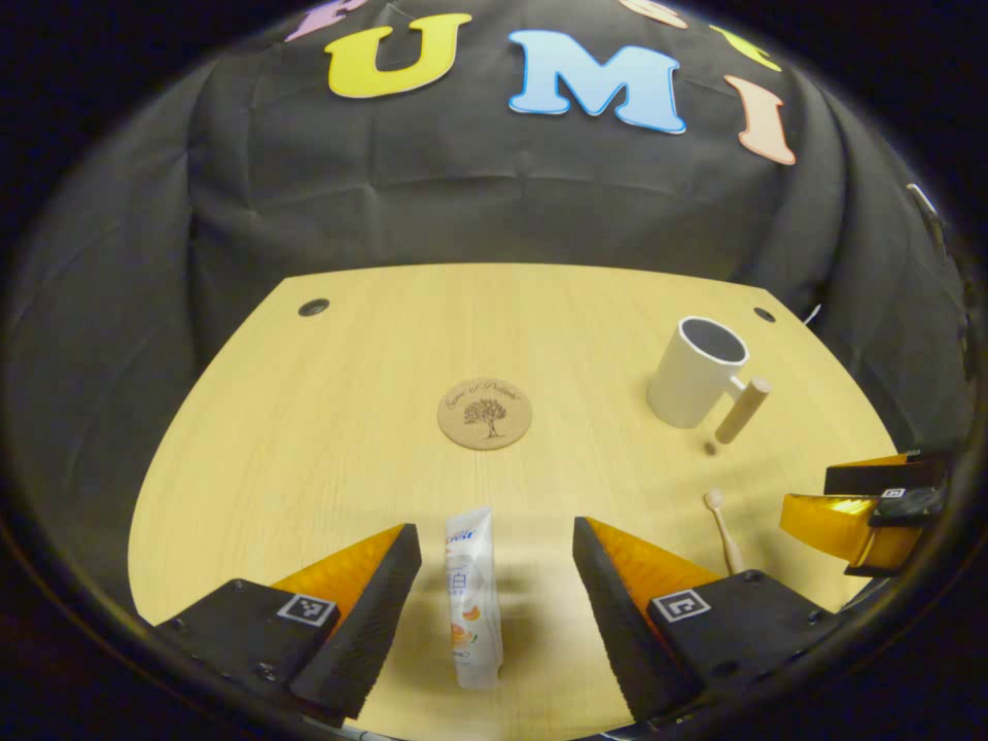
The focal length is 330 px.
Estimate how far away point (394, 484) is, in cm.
29.6
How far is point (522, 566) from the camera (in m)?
0.237
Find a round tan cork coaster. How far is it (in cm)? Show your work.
Position in the image: (483, 415)
Edges: (437, 413), (531, 413)
Span in the image = 531 - 437 = 94 px
True span ≈ 10.6 cm
Depth = focal length · true span / span in the image = 330 · 10.6 / 94 = 37.2 cm
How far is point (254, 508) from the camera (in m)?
0.249
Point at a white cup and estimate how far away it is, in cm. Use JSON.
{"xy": [703, 361], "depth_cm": 28.3}
